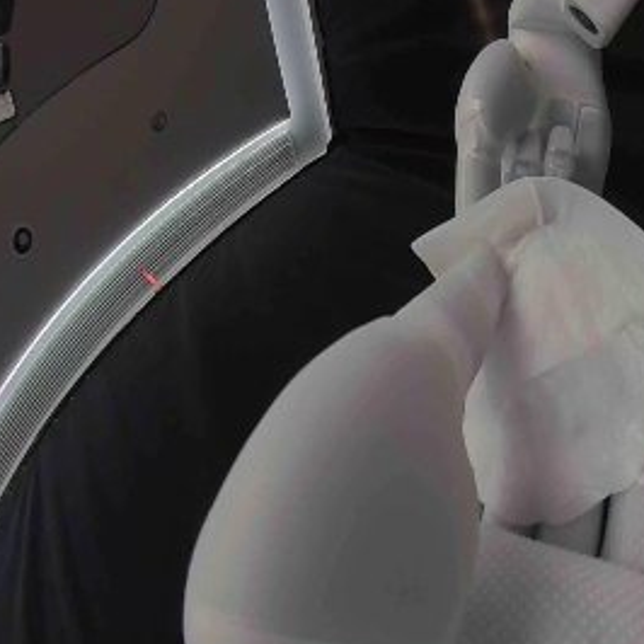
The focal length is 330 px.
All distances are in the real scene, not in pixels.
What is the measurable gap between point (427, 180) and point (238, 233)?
0.722 meters

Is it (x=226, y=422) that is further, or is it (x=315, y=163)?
(x=315, y=163)

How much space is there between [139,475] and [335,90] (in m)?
1.320

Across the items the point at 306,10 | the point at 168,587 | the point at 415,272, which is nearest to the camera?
the point at 168,587

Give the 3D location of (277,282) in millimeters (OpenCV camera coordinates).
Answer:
(-137, -97, 1012)

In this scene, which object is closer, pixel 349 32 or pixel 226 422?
pixel 226 422

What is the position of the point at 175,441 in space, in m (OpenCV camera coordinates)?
(-0.388, 0.234, 0.806)

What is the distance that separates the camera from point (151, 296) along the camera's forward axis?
49.03 inches

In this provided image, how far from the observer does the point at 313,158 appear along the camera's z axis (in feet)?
4.718

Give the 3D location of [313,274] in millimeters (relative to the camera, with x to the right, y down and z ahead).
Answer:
(-26, -110, 971)

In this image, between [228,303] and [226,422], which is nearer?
[226,422]

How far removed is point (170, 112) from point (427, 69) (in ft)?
2.893

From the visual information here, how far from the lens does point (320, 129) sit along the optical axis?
139.8 cm

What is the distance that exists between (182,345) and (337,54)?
103.3cm

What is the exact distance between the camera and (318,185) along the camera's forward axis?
128.7 cm

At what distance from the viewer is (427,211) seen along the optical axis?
3.197 ft

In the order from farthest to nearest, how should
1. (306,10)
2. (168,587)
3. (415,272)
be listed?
(306,10), (415,272), (168,587)

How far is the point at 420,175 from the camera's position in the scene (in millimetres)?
1099

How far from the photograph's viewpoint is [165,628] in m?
0.541

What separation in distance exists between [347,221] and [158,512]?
2.831 feet

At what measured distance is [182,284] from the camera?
1.216m

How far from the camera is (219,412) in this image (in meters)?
0.804

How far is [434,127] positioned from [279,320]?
0.749 meters
